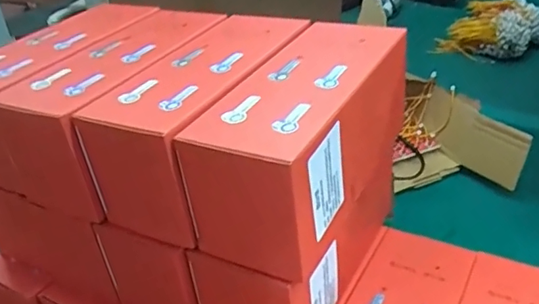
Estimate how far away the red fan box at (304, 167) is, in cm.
34.9
